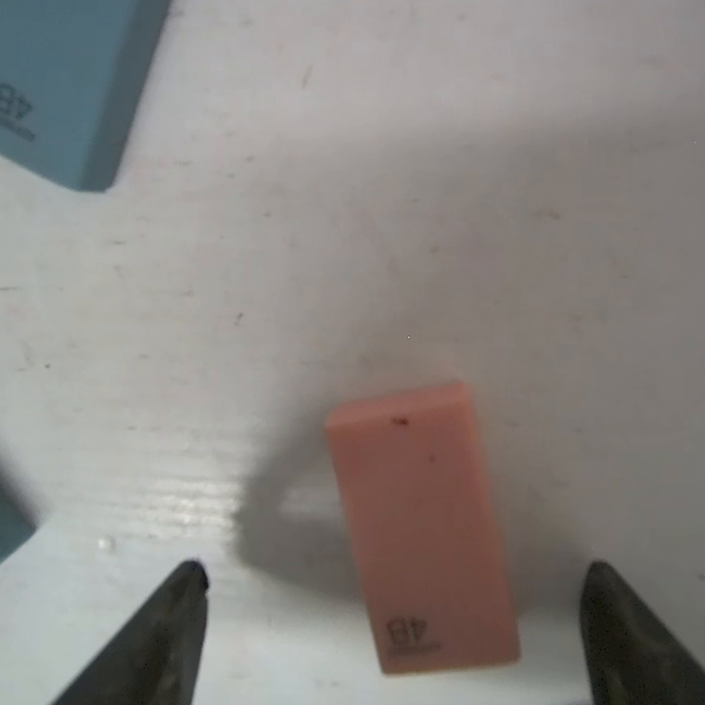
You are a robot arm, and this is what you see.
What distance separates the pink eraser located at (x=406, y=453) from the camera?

Estimated at 8.9 cm.

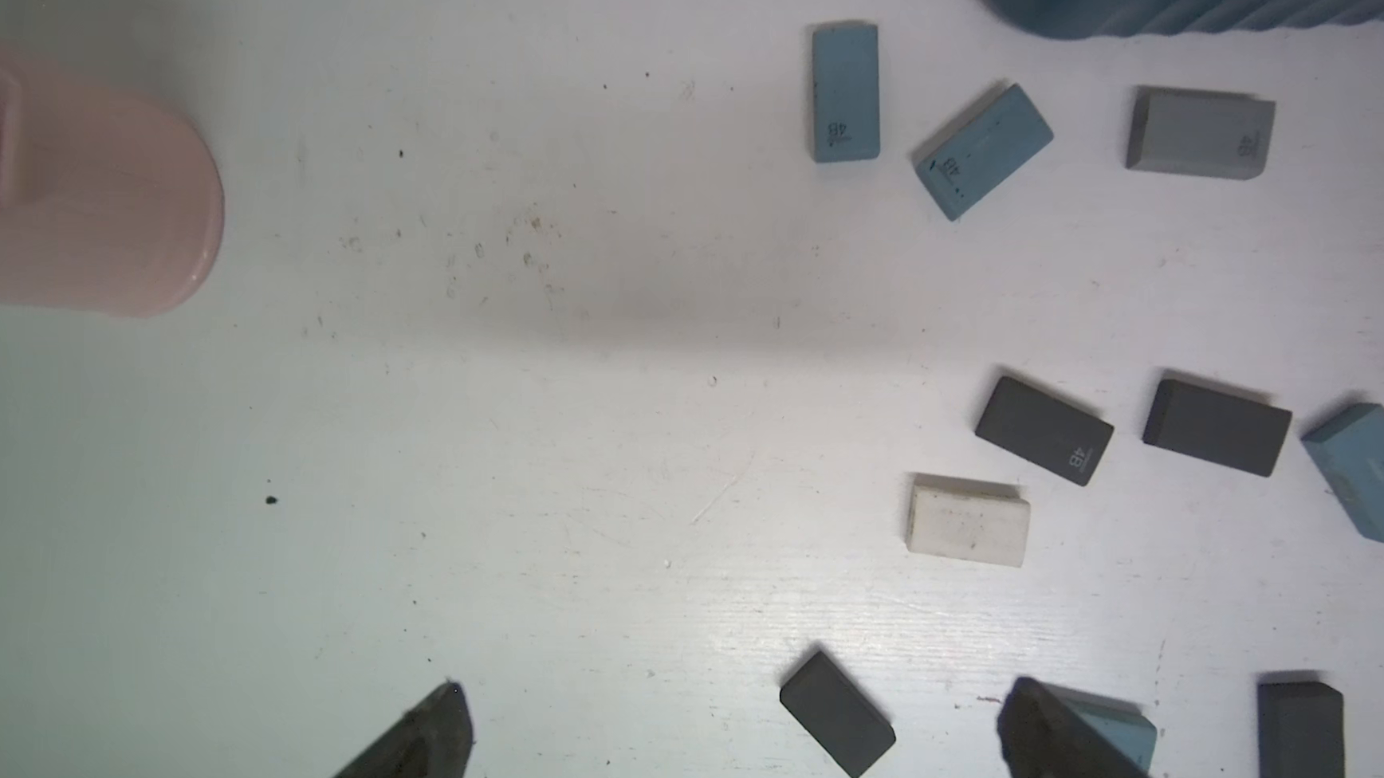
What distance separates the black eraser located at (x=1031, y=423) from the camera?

Estimated at 21.0 cm.

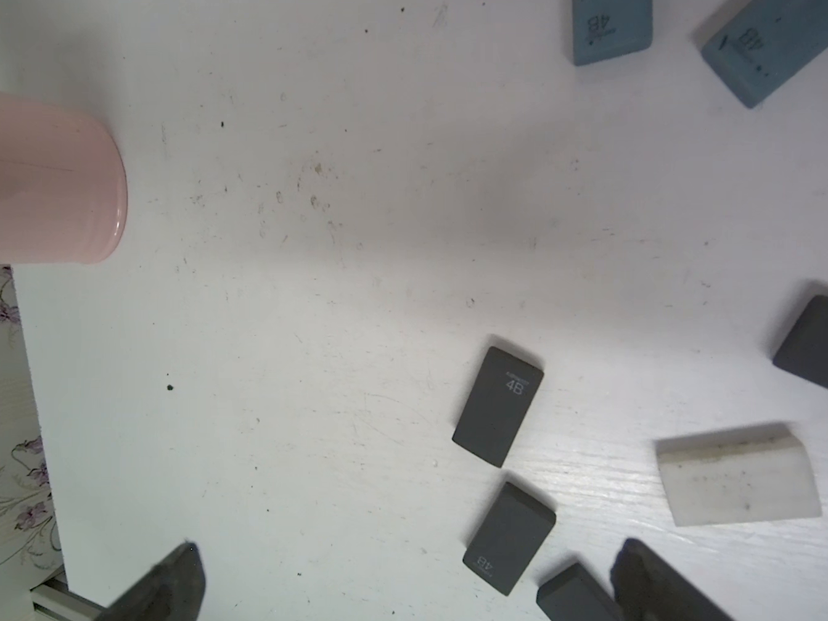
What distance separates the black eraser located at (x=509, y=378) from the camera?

Estimated at 17.5 cm.

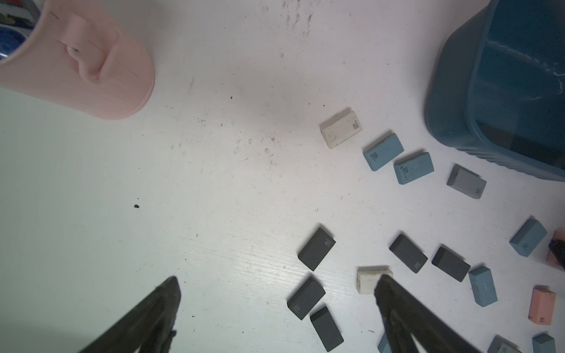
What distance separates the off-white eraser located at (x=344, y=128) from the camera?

Estimated at 23.6 cm.

